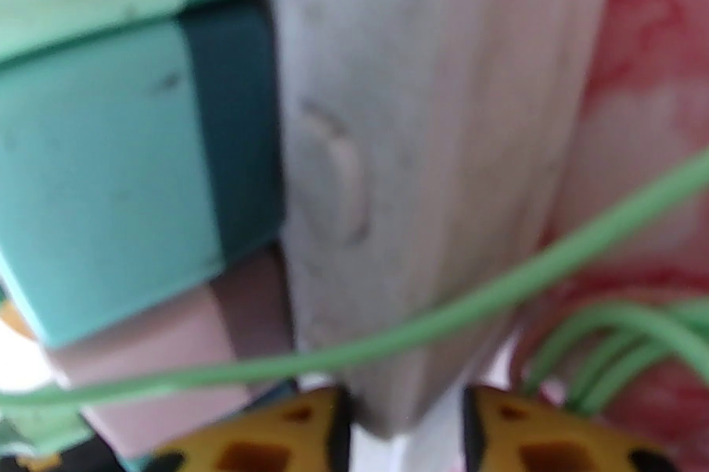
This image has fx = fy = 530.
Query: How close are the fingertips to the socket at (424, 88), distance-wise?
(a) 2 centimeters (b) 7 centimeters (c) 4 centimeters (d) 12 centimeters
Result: (b)
